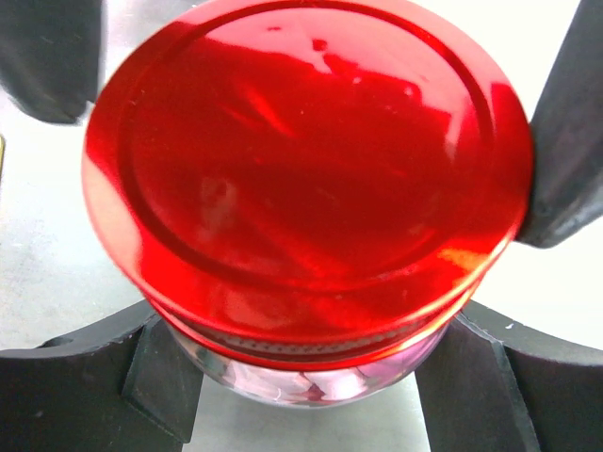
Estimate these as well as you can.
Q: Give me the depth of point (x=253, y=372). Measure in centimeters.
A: 7.2cm
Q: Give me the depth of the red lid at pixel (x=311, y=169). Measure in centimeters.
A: 5.3cm
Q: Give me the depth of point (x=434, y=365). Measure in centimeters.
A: 10.8cm
